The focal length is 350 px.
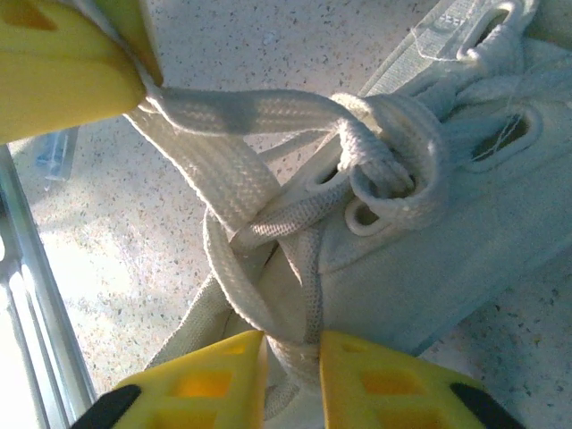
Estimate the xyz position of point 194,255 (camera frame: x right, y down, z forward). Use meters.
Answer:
(-0.061, 0.024, 0.230)

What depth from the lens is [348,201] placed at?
0.092m

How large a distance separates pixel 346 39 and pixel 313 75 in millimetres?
25

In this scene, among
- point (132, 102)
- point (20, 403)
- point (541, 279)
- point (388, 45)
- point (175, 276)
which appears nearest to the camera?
point (132, 102)

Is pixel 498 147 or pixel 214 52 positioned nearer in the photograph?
pixel 498 147

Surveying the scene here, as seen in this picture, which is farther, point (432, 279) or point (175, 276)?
point (175, 276)

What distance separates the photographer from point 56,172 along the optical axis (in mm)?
315

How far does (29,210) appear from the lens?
0.361 meters

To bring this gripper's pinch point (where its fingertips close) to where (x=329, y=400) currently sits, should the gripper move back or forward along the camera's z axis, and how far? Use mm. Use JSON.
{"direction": "back", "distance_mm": 27}

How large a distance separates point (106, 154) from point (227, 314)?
0.242m

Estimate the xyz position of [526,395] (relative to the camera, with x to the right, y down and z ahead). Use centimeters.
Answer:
(9.2, 6.8, 13.3)

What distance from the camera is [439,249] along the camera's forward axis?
9.4 centimetres

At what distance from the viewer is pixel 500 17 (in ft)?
0.348

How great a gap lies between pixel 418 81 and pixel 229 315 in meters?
0.095

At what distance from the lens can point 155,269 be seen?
0.818ft

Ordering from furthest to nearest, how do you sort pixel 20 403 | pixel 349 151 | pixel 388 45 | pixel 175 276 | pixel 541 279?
pixel 20 403 > pixel 175 276 > pixel 388 45 > pixel 541 279 > pixel 349 151

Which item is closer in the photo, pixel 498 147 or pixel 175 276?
pixel 498 147

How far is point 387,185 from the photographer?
0.283 ft

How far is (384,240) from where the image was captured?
0.300 feet

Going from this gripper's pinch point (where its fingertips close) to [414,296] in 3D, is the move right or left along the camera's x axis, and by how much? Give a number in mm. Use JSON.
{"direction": "right", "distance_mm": 33}

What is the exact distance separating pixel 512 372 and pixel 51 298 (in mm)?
362

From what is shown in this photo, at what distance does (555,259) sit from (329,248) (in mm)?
100

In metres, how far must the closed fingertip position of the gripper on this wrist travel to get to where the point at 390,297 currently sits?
0.030

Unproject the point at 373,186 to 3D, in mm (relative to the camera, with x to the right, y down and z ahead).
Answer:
(21, -8, 87)

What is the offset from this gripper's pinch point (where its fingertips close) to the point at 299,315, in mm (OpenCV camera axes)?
(2, -8, 3)

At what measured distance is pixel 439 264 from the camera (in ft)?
0.311

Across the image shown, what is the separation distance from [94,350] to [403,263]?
0.280 m
